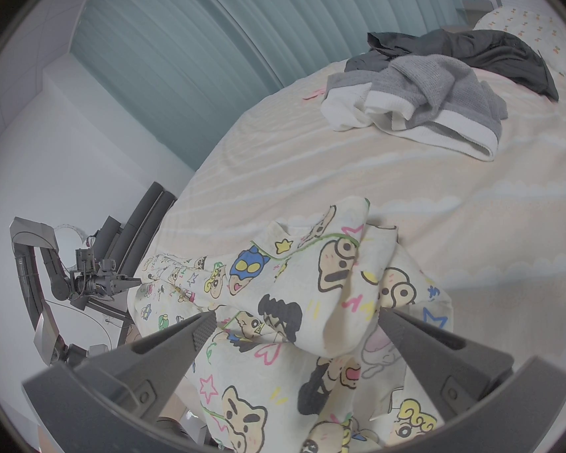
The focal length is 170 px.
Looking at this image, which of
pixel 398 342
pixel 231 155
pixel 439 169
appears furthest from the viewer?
pixel 231 155

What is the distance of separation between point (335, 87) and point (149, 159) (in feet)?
7.668

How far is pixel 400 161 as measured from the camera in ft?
0.556

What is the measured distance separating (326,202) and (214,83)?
5.680 ft

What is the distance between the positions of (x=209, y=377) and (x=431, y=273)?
21.0 centimetres

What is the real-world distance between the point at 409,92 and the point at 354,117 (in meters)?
0.117

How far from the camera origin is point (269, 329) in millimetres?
142

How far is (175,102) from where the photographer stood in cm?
137.6

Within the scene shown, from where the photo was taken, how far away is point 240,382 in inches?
3.87

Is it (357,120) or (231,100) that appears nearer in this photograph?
(357,120)

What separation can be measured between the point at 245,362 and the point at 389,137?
0.305 m

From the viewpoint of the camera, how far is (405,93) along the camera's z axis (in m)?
0.138

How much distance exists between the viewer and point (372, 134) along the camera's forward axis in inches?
8.82

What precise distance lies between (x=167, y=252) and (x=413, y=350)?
560 mm

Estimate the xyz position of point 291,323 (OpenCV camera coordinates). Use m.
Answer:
(0.005, 0.057, 0.093)

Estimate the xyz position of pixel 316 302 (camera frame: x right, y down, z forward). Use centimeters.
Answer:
(1.8, 4.2, 8.9)

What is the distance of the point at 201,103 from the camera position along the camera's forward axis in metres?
1.387

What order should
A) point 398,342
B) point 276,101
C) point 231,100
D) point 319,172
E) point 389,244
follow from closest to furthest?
point 398,342 < point 389,244 < point 319,172 < point 276,101 < point 231,100

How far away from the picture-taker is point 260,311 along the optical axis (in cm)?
12.1

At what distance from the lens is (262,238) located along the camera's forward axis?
0.204 metres

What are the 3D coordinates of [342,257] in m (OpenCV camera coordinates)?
(0.037, 0.019, 0.101)

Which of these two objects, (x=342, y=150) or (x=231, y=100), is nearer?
(x=342, y=150)

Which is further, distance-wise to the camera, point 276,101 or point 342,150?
point 276,101
